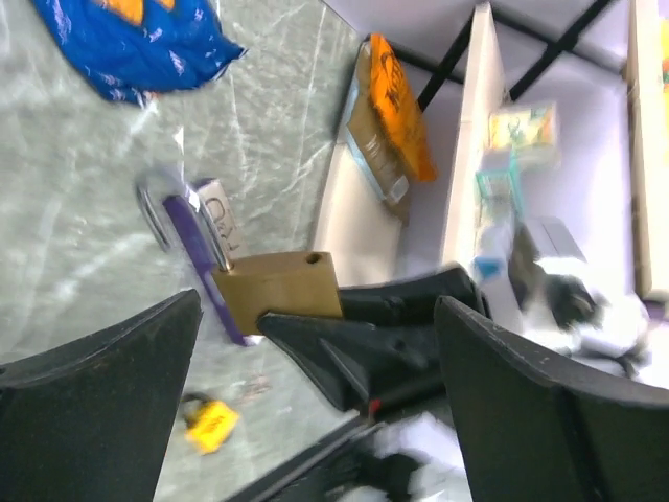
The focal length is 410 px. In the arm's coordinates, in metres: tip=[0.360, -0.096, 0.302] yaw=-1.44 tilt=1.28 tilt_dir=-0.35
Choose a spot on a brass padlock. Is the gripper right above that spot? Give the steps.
Brass padlock: at (294, 282)
Going straight down, the gripper lands at: (11, 300)
Error right in the image ≈ 0.049 m
Error up in the image ≈ 0.011 m
Image right, in the arm's axes = (cos(yaw), sin(yaw)) = (cos(-1.44), sin(-1.44)) = (0.130, -0.991)
Image up, in the arm's axes = (-sin(yaw), cos(yaw)) = (0.991, 0.130)
Move = error right × image right + error up × image up = 0.049 × (0.130, -0.991) + 0.011 × (0.991, 0.130) = (0.017, -0.047) m
Goal = tip + move = (0.360, -0.096) + (0.017, -0.047) = (0.377, -0.143) m
Distance to move = √(0.017² + (-0.047)²) = 0.050 m
Lined up (within 0.02 m)? 0.050 ≥ 0.02, so no
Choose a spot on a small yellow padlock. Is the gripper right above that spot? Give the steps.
Small yellow padlock: at (210, 420)
Going straight down, the gripper lands at: (11, 300)
Error right in the image ≈ 0.184 m
Error up in the image ≈ -0.123 m
Image right, in the arm's axes = (cos(yaw), sin(yaw)) = (cos(-1.44), sin(-1.44)) = (0.130, -0.991)
Image up, in the arm's axes = (-sin(yaw), cos(yaw)) = (0.991, 0.130)
Move = error right × image right + error up × image up = 0.184 × (0.130, -0.991) + (-0.123) × (0.991, 0.130) = (-0.098, -0.198) m
Goal = tip + move = (0.360, -0.096) + (-0.098, -0.198) = (0.262, -0.294) m
Distance to move = √((-0.098)² + (-0.198)²) = 0.221 m
Lined up (within 0.02 m)? 0.221 ≥ 0.02, so no
